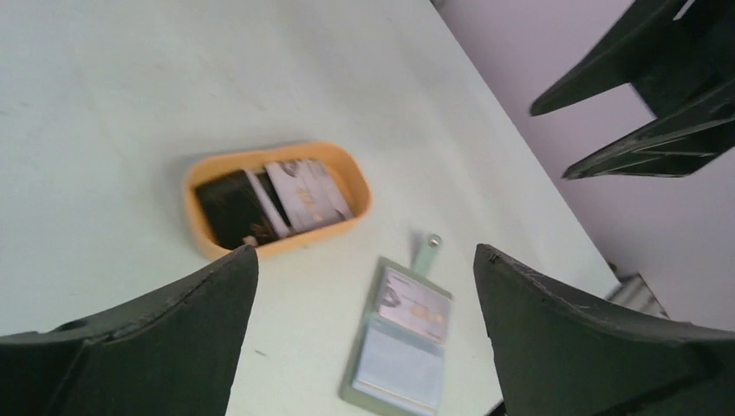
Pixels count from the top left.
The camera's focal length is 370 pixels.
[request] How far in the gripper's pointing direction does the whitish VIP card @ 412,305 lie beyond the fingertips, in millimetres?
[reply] Around 101 millimetres
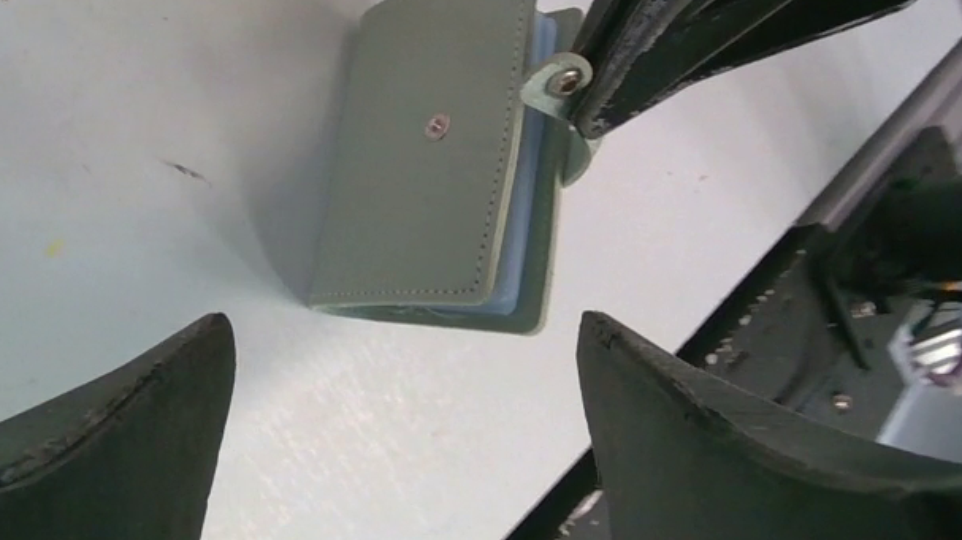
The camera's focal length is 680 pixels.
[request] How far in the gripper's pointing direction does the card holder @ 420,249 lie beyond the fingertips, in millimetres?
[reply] Around 35 millimetres
